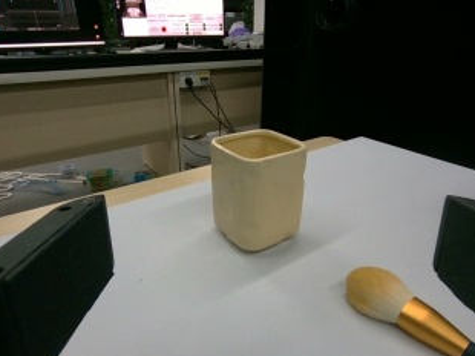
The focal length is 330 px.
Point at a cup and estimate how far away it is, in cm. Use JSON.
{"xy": [259, 187], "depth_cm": 31.6}
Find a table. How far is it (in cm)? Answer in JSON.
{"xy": [213, 304], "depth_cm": 29.1}
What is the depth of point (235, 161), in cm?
31.4
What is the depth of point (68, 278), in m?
0.068
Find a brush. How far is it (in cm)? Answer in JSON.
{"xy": [412, 313], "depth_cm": 25.5}
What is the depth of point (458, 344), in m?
0.235
